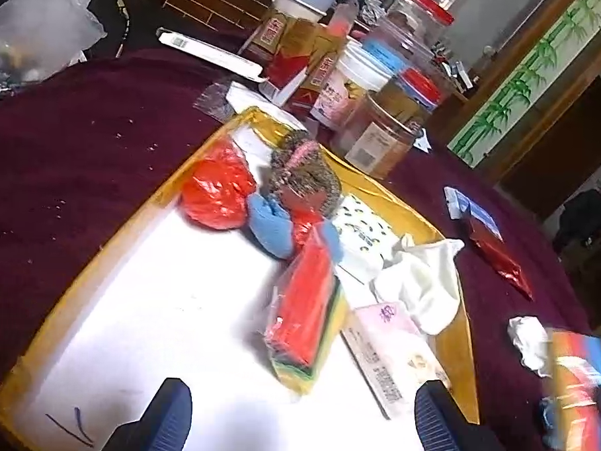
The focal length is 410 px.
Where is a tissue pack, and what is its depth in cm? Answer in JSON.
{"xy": [393, 358], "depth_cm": 24.8}
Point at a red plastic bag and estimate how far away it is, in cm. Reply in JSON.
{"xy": [217, 189], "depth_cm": 24.4}
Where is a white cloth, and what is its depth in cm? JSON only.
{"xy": [426, 282], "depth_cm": 31.8}
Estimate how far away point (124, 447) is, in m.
0.081
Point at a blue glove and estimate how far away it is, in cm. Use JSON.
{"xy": [274, 225], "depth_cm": 26.0}
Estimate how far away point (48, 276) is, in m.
0.178
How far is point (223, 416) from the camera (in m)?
0.187
